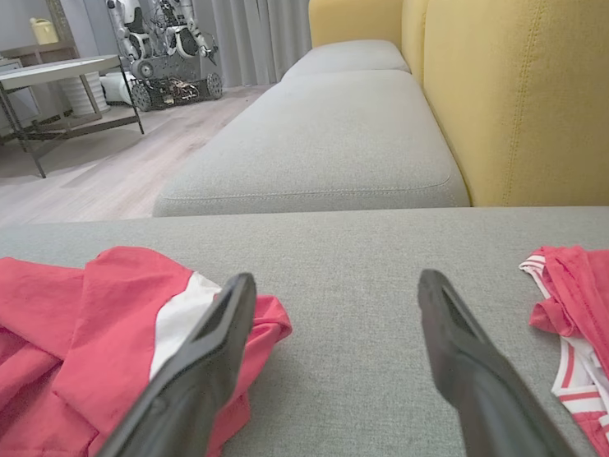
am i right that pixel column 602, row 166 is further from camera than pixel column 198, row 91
No
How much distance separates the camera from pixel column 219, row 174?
Roughly 74.1cm
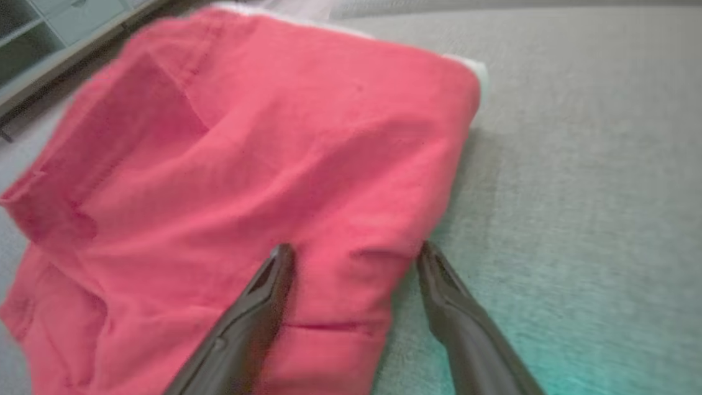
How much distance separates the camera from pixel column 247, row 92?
Roughly 12.1cm
